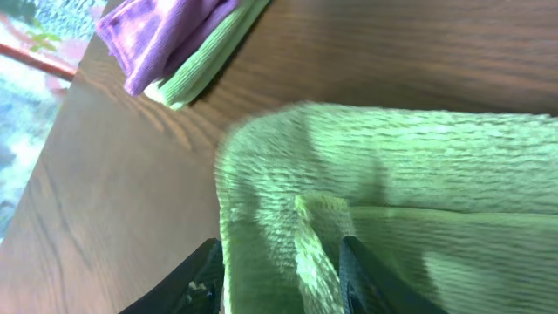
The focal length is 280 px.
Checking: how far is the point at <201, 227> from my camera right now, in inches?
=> Roughly 9.0 in.
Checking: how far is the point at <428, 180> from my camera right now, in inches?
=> Roughly 4.1 in.
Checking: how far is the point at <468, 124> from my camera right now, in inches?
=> Roughly 3.7 in.
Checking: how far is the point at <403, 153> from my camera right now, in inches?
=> Roughly 4.2 in.
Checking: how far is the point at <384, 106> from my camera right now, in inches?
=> Roughly 6.3 in.
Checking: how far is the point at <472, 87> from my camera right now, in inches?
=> Roughly 5.3 in.
